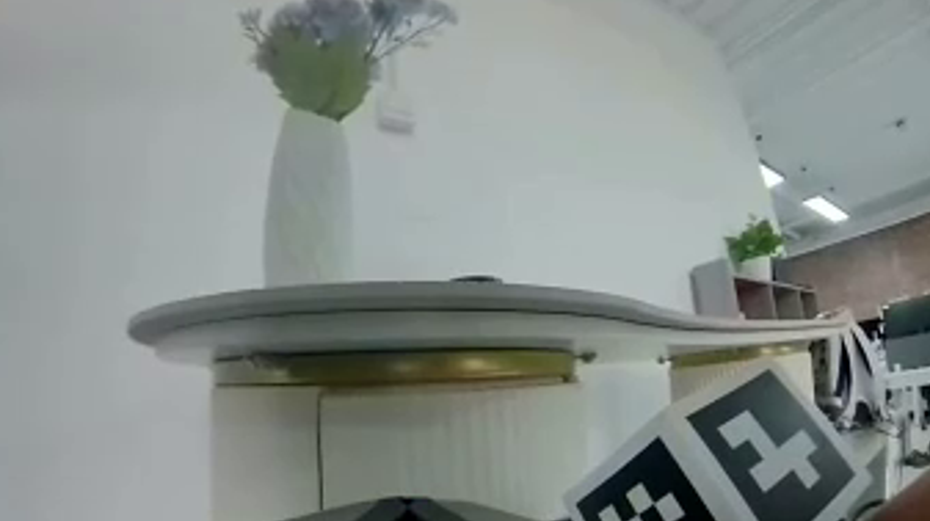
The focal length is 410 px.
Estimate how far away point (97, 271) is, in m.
0.702
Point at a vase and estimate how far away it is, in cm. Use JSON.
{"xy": [310, 169], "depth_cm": 32.8}
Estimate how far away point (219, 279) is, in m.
0.781
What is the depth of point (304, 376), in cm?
28.5
